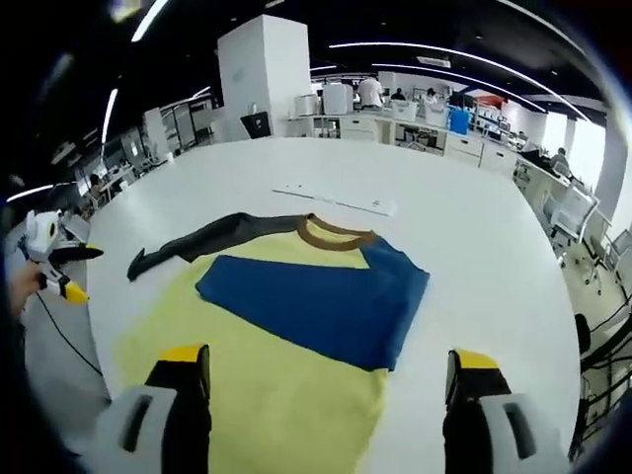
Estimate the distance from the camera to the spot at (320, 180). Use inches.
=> 21.1
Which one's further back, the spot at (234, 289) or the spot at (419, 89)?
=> spot at (419, 89)
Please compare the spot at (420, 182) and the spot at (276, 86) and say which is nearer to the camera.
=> spot at (420, 182)
